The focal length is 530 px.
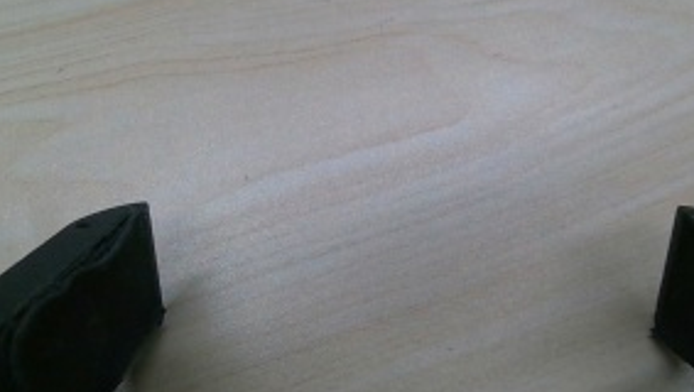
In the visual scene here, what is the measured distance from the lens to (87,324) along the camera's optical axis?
71mm

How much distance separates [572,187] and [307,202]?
5.6 centimetres

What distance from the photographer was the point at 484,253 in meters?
0.105

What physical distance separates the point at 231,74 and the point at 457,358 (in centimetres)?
8.1

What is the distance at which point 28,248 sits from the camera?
0.109m

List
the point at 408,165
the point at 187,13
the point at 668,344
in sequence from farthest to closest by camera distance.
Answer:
the point at 187,13, the point at 408,165, the point at 668,344

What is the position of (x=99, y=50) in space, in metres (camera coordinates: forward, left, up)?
(0.131, 0.060, 0.036)

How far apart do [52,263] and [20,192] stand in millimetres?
55

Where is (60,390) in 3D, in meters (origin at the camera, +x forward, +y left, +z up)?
(0.066, 0.036, -0.024)

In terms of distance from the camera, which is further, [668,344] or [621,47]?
[621,47]

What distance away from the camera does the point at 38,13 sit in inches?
5.39

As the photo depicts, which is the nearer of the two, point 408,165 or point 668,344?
point 668,344

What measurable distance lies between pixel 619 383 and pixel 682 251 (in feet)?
0.104

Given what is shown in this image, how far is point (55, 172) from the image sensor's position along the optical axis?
0.381 ft

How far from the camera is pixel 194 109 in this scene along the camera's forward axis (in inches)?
4.83

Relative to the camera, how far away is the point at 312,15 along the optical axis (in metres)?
0.134

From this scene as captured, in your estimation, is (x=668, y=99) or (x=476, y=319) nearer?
(x=476, y=319)

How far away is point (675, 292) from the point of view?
7.9cm

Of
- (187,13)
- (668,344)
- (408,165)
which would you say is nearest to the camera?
(668,344)

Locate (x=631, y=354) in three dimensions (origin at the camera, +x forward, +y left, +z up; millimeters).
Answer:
(96, -53, -29)

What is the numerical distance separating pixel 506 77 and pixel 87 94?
0.098 metres

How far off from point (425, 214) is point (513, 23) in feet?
0.189

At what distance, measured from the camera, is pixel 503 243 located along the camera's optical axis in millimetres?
106
